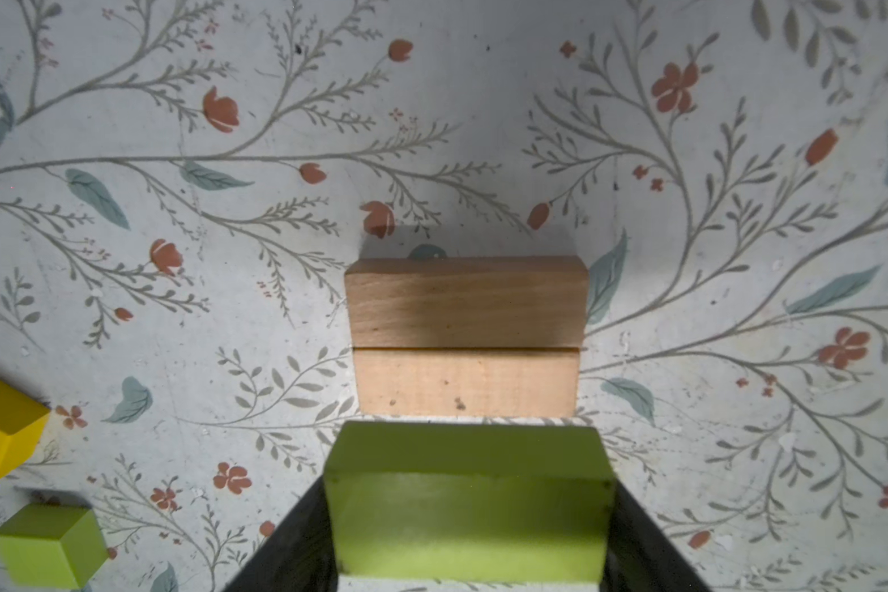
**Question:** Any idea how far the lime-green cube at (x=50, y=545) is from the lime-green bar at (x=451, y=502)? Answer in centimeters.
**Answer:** 20.4cm.

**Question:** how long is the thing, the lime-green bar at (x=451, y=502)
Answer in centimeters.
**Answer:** 6.0cm.

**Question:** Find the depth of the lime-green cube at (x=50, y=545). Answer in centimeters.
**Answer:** 16.2cm.

